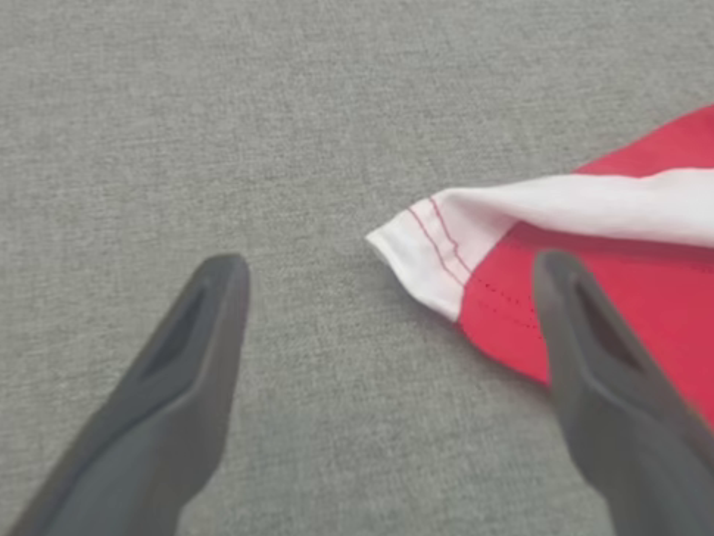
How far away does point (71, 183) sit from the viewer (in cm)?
17.6

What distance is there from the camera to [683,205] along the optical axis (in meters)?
0.16

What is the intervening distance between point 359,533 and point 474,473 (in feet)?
0.09

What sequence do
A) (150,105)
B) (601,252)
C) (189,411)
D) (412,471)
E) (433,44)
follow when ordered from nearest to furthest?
(189,411)
(412,471)
(601,252)
(150,105)
(433,44)

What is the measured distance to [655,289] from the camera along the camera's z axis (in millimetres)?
168

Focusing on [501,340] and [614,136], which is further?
[614,136]

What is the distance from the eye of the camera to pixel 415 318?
0.17 meters

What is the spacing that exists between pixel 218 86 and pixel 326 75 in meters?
0.03

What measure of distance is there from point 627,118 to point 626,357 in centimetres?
14.0

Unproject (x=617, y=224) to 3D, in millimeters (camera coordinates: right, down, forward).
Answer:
(61, -10, 163)

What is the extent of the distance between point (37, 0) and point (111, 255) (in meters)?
0.10

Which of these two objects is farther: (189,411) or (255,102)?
(255,102)

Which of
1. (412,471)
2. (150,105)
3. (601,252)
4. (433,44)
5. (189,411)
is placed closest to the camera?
(189,411)

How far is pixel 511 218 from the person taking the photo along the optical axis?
0.546ft

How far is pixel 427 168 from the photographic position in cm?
18.8

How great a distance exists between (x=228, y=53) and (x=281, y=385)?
10.2cm

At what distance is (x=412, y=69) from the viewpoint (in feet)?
0.68

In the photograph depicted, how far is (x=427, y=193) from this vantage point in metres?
0.18

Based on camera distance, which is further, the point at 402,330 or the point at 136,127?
the point at 136,127

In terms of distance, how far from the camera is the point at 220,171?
0.597 feet

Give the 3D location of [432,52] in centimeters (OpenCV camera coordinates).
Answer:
(2.3, -6.5, 21.2)

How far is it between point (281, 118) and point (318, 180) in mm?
23

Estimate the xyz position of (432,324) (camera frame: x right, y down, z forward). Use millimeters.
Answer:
(17, 13, 164)
